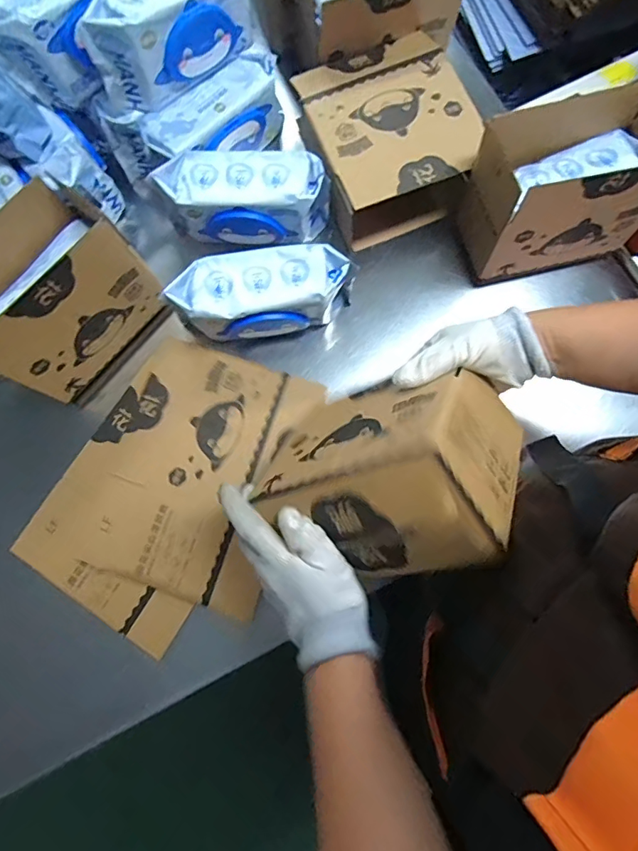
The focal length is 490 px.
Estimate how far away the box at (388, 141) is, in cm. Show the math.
Endpoints: (320, 66), (389, 240)
True span ~ 23.8 cm
Apparent span = sqrt((389 - 320)**2 + (240 - 66)**2) = 187 px
Distance = focal length * true span / apparent span = 490 * 23.8 / 187 = 62.4 cm
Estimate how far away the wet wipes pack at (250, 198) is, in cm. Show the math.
Endpoints: (157, 200), (330, 198)
True span ~ 21.5 cm
Apparent span = sqrt((330 - 157)**2 + (200 - 198)**2) = 173 px
Distance = focal length * true span / apparent span = 490 * 21.5 / 173 = 60.9 cm
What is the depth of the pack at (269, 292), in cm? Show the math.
Endpoints: (164, 300), (353, 275)
True span ~ 22.8 cm
Apparent span = sqrt((353 - 164)**2 + (300 - 275)**2) = 191 px
Distance = focal length * true span / apparent span = 490 * 22.8 / 191 = 58.5 cm
